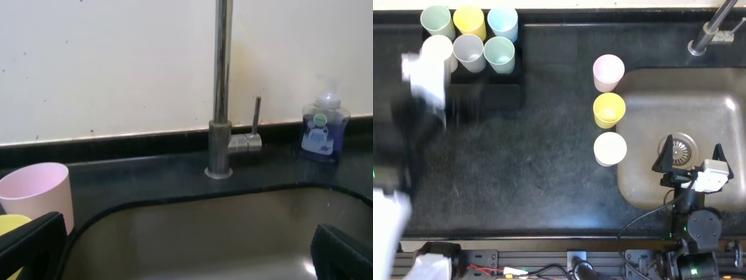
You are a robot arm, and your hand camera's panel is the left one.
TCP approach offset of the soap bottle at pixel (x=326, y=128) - 349 mm
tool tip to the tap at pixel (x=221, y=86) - 296 mm
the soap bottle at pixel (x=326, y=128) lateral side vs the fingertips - right
